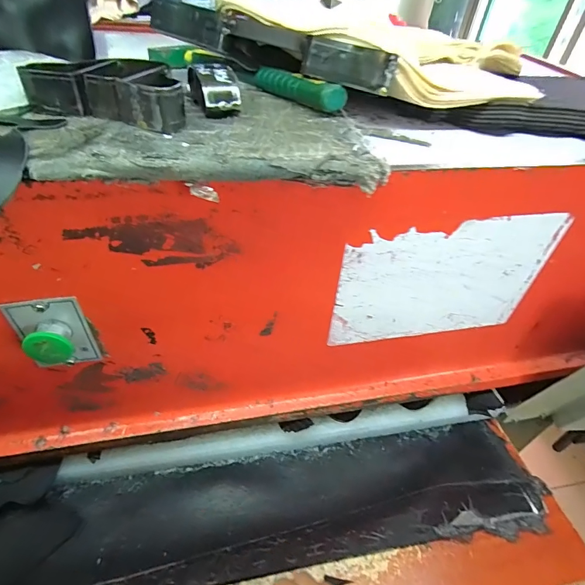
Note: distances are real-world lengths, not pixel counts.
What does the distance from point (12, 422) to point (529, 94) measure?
662mm

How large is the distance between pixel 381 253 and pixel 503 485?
0.39 meters

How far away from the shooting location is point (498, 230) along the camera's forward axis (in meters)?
0.38

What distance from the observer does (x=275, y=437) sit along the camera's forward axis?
54.0 cm

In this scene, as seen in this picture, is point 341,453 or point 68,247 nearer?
point 68,247

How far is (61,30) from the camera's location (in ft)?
1.32

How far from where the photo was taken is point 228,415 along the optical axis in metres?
0.49

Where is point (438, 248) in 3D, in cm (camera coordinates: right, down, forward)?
(14.8, -4.4, 38.3)

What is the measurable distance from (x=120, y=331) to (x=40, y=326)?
2.63 inches

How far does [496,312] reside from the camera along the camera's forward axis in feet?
1.59

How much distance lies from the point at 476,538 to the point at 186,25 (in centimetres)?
67.5

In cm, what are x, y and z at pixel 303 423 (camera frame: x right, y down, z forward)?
(1.5, 18.0, 51.9)

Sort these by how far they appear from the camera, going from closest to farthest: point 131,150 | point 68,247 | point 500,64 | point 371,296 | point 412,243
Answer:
1. point 131,150
2. point 68,247
3. point 412,243
4. point 371,296
5. point 500,64

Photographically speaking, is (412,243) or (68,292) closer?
(68,292)

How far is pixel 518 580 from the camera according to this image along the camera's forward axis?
0.45 m

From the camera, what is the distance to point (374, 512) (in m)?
0.48

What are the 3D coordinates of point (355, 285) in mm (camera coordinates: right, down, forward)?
(66, -7, 397)

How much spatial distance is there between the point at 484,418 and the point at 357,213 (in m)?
0.46

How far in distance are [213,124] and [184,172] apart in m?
0.08

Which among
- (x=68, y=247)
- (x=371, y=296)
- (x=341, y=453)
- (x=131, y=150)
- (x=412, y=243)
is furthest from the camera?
(x=341, y=453)

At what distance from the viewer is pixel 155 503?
1.591ft

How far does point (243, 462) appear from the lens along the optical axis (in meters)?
0.53

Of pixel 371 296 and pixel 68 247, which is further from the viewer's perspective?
pixel 371 296
